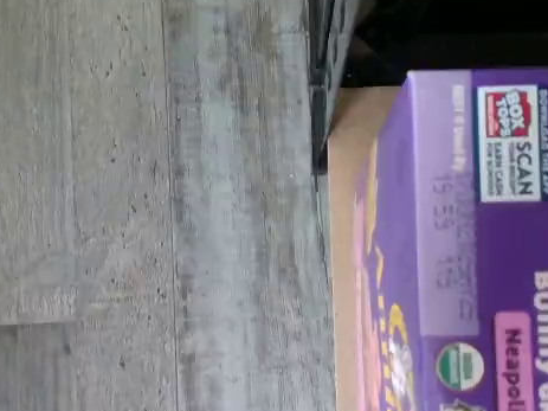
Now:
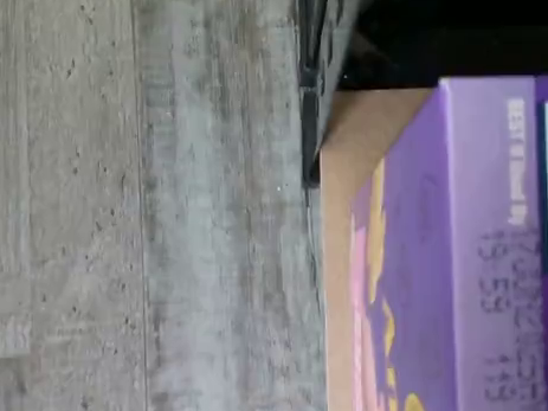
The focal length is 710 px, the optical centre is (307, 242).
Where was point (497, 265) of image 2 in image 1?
[445, 197]
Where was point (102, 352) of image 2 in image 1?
[137, 318]
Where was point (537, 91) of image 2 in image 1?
[473, 79]
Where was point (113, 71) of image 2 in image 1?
[145, 72]
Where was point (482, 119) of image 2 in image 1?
[435, 98]
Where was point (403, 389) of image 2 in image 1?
[388, 305]
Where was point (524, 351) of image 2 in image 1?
[463, 254]
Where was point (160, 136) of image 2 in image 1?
[187, 130]
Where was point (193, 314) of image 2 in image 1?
[216, 285]
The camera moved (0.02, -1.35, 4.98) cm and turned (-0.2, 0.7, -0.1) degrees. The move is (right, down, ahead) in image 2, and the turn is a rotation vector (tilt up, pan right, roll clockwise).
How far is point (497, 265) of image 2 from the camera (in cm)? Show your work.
Same point in image 1: (445, 197)
Lens distortion: small
Without the rotation = (445, 197) rotated by (0.2, -0.7, 0.1) degrees = (436, 195)
Disparity in y = 195 − 265 = -70 px
Pixels from centre = 195 − 242 = -47 px
Depth = (focal length × move down − pixels from centre × move ahead) ÷ disparity = (710 × (-1.35) − (-47) × 4.98) ÷ (-70) = (-958.5 − (-234.06)) ÷ (-70) = -724.44 ÷ (-70) = 10.3 cm
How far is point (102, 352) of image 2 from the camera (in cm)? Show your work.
Same point in image 1: (137, 318)
Lens distortion: small
Without the rotation = (137, 318) rotated by (0.2, -0.7, 0.1) degrees = (128, 315)
Disparity in y = 315 − 352 = -37 px
Pixels from centre = 315 − 242 = 73 px
Depth = (focal length × move down − pixels from centre × move ahead) ÷ disparity = (710 × (-1.35) − 73 × 4.98) ÷ (-37) = (-958.5 − 363.54) ÷ (-37) = -1322.04 ÷ (-37) = 35.7 cm
